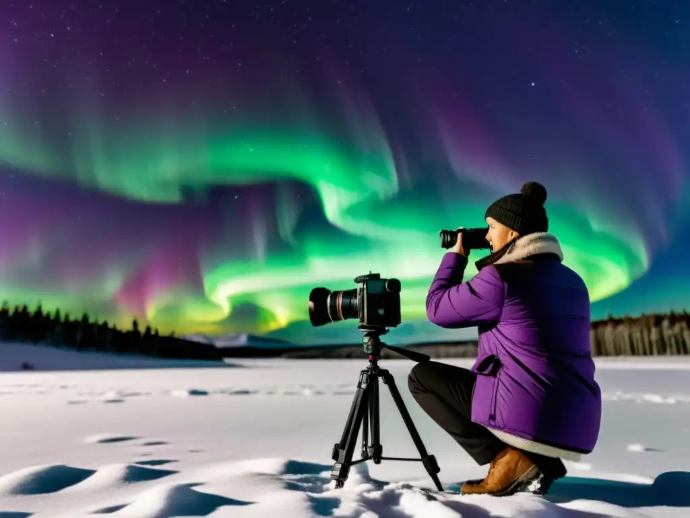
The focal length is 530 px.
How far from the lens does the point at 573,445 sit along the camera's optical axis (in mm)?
2227

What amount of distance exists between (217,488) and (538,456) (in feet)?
4.97

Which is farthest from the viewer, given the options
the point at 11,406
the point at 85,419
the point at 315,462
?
the point at 11,406

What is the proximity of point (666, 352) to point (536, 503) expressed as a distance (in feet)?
201

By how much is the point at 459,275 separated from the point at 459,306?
9.1 inches

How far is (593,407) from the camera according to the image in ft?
7.46

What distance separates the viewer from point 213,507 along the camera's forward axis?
2.23 metres

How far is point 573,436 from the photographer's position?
2225 millimetres

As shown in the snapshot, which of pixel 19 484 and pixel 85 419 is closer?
pixel 19 484

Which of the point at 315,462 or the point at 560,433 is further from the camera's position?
the point at 315,462

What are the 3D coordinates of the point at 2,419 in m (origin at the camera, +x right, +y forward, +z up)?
(-4.03, 6.25, -1.88)

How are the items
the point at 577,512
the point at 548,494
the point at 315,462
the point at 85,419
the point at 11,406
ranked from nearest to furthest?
the point at 577,512 → the point at 548,494 → the point at 315,462 → the point at 85,419 → the point at 11,406

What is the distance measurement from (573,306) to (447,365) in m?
0.71

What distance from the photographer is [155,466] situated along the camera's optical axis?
3.41 metres

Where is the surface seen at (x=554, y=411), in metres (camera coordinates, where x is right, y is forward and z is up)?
(0.87, 2.21, -0.63)

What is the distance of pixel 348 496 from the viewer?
91.4 inches

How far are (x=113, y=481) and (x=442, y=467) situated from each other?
6.59 ft

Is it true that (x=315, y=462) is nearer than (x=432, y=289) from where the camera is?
No

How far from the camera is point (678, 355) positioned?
171 feet

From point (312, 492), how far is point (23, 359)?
49917 mm

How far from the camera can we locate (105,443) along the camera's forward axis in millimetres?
4445

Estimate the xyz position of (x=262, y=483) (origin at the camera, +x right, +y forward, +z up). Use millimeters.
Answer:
(-415, 2674, -1127)

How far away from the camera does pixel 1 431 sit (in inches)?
205
